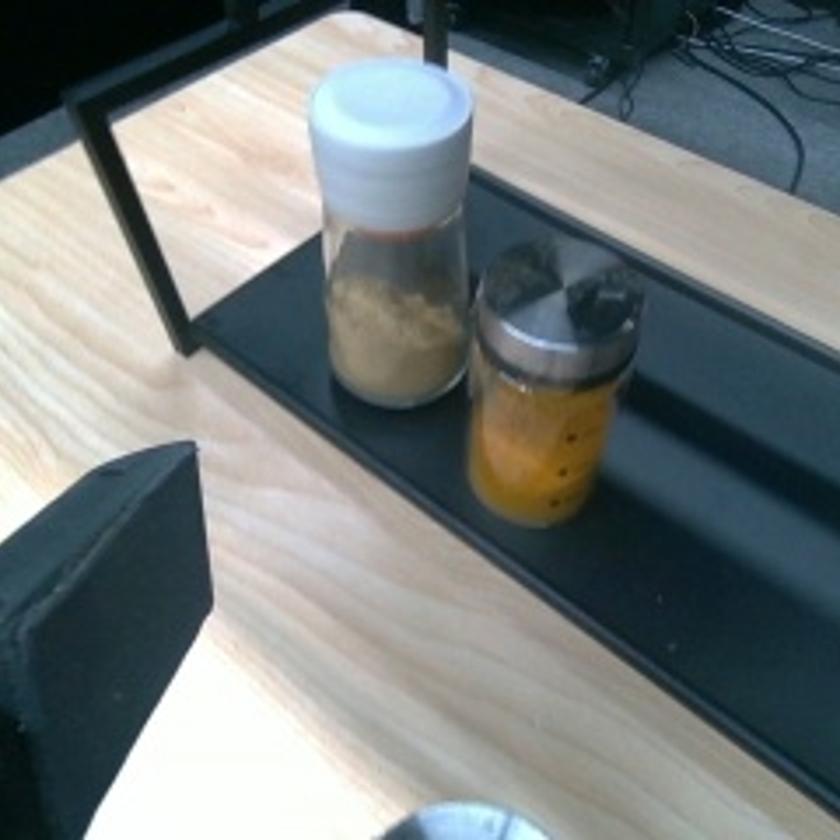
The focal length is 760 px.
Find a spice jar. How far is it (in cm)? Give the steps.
Position in the image: (558, 323)
Edge pixels: (470, 374), (620, 388)
Size in the image = sqrt((620 - 470)^2 + (388 - 374)^2) = 151 px
Physical size: about 5.2 cm
Distance from the camera = focal length * physical size / size in the image = 760 * 5.2 / 151 = 26.2 cm
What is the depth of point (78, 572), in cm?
6.7
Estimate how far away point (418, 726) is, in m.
0.27
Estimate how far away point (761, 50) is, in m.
1.96
